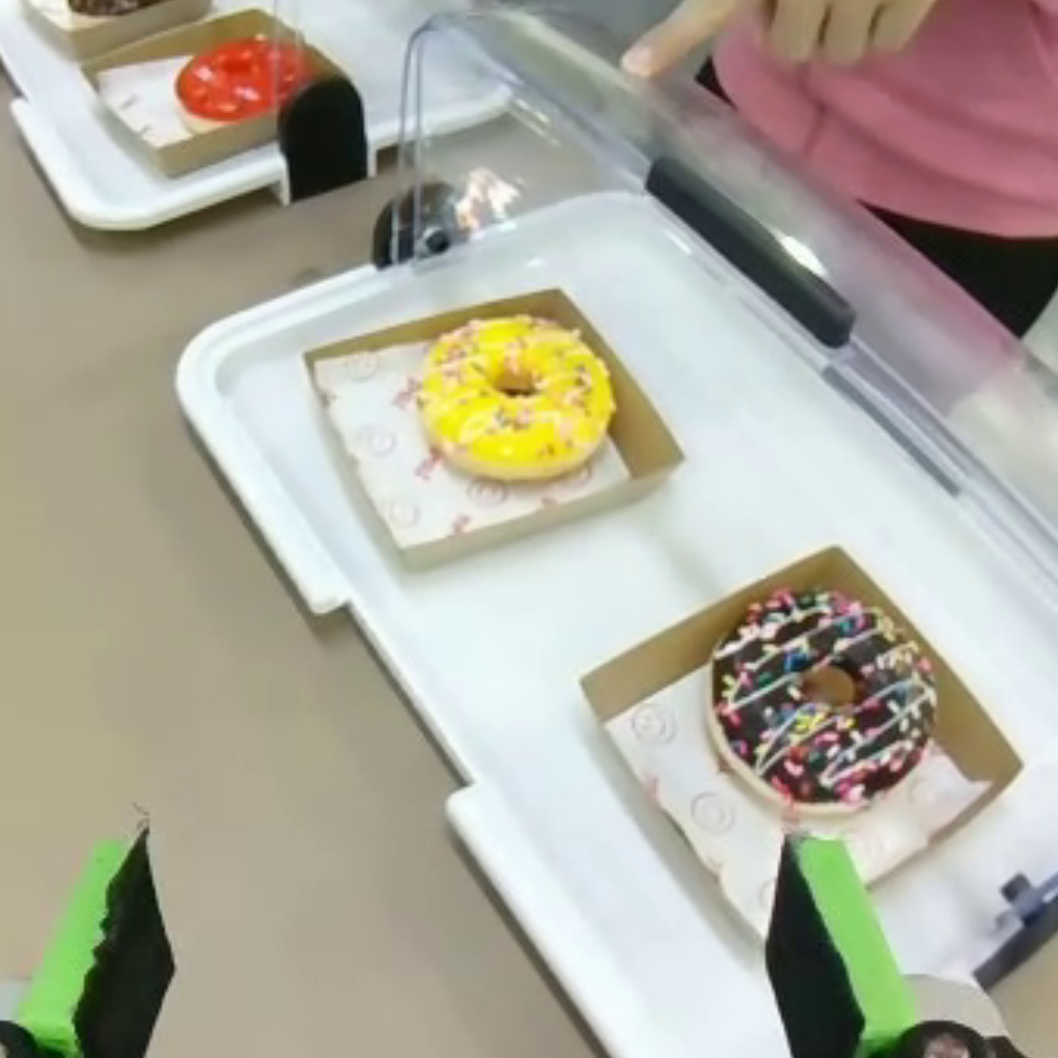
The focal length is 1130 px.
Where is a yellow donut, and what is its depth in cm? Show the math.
Position in the image: (514, 390)
Edge pixels: (418, 399), (611, 399)
Apparent size = 611 − 418 = 193 px
True size ≈ 9.1 cm
Depth = focal length × true size / apparent size = 1130 × 9.1 / 193 = 53.3 cm
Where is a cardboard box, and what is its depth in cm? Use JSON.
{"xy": [85, 32], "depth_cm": 74.2}
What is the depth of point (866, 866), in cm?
39.6
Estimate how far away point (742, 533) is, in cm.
51.7
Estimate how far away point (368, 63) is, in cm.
74.7
